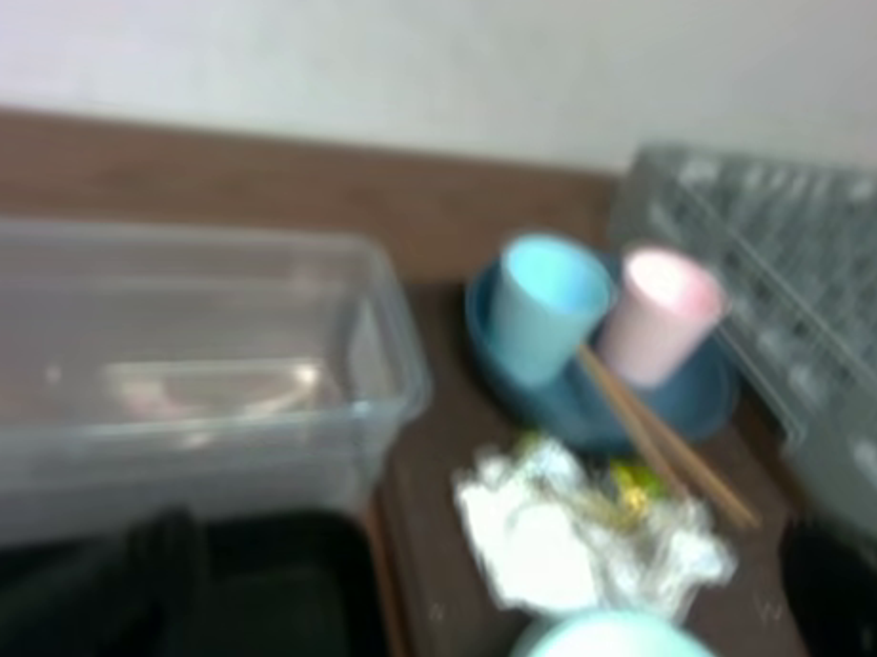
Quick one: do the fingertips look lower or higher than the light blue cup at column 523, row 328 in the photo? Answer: lower
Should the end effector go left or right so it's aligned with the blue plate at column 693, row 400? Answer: right
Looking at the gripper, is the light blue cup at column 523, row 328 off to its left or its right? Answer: right
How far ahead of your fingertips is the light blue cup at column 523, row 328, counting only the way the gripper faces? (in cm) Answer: approx. 29.2 centimetres
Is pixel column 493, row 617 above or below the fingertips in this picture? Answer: below
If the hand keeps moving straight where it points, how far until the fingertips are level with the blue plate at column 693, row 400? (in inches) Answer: approx. 12.1 inches
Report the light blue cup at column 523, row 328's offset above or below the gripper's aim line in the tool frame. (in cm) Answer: down by 10.9 centimetres
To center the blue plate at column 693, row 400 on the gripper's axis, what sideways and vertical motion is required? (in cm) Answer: right by 14.4 centimetres / down by 17.5 centimetres
